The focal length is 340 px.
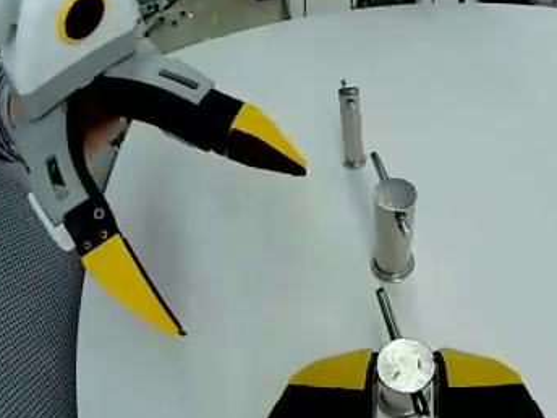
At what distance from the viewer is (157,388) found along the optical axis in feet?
0.588

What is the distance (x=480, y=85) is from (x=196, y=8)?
3.870 m

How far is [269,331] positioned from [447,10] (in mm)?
529

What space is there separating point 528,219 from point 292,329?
169 mm

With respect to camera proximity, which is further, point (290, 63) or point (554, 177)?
point (290, 63)

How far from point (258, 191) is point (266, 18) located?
9.213ft

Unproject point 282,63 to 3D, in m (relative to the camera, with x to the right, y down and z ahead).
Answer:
(-0.003, -0.170, 0.384)

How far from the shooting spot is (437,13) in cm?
42.9

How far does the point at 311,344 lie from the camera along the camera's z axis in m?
0.175

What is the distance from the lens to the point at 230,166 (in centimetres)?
28.4

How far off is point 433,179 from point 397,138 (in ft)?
0.171

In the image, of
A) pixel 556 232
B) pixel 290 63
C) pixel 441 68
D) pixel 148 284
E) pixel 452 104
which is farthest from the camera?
pixel 290 63

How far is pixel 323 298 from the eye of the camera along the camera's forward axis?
191 millimetres

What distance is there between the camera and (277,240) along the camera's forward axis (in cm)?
22.5

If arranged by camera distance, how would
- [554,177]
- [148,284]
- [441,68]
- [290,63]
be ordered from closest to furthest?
[148,284]
[554,177]
[441,68]
[290,63]

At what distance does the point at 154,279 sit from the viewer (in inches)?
9.04

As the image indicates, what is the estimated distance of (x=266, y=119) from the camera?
0.181m

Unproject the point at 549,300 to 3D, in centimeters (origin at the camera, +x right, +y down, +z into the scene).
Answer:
(15.1, 5.6, 14.6)

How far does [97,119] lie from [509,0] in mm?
2322

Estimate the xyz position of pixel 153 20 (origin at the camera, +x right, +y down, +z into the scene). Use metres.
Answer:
(-1.549, -1.981, 3.222)

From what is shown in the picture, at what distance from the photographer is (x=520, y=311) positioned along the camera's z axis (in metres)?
0.149

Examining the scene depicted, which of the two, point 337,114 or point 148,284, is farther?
point 337,114

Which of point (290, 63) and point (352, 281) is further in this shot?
point (290, 63)
